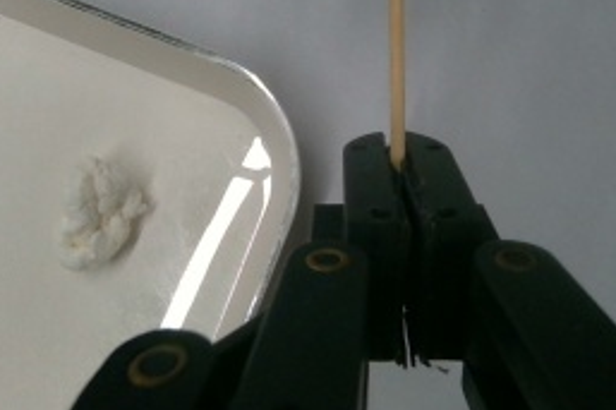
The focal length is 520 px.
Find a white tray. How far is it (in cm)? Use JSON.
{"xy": [22, 80], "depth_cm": 14.2}
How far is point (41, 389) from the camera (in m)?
0.134
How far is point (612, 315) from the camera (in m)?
0.131
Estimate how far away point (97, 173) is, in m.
0.128
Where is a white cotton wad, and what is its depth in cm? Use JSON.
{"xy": [104, 205], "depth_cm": 12.7}
